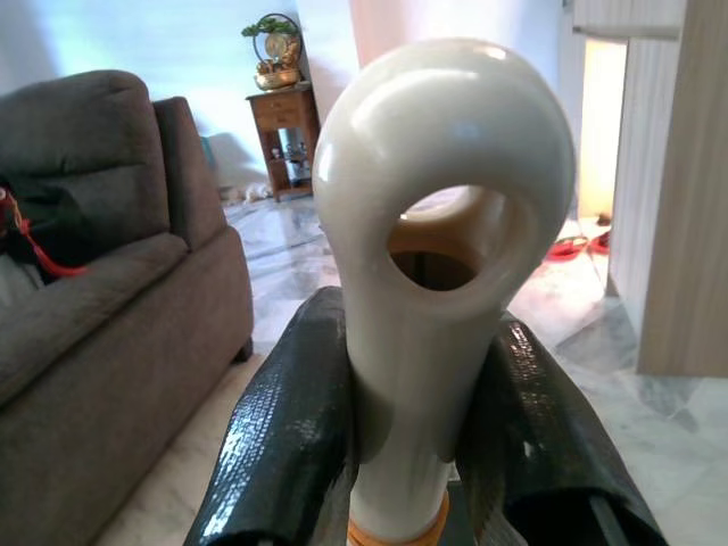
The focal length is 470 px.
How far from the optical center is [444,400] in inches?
2.68

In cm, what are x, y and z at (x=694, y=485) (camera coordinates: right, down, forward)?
(63.0, 41.2, 87.8)

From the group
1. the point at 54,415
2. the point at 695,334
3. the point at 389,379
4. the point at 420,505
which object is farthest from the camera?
the point at 695,334

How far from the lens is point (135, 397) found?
0.973 m

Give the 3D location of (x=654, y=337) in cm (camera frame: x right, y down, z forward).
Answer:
(69.6, 16.2, 110.3)

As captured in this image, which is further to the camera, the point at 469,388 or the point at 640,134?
the point at 640,134

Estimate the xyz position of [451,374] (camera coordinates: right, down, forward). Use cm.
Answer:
(1.2, 1.5, 6.5)

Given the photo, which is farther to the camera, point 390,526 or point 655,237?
point 655,237

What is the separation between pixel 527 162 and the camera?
8.2 centimetres

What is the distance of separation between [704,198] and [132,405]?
4.107ft

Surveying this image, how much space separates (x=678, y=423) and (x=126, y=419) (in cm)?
118.5

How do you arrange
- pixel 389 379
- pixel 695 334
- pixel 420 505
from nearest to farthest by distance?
pixel 389 379 < pixel 420 505 < pixel 695 334

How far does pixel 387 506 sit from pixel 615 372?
4.245ft

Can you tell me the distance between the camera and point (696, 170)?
915 mm

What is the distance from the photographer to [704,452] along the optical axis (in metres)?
0.935

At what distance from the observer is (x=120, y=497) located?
96.6cm

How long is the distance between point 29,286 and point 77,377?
0.907 feet

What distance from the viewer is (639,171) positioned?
44.10 inches

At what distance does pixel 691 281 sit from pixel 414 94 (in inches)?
46.34

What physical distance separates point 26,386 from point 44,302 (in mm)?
157

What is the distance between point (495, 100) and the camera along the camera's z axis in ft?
0.256

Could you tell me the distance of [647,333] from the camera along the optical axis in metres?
1.104
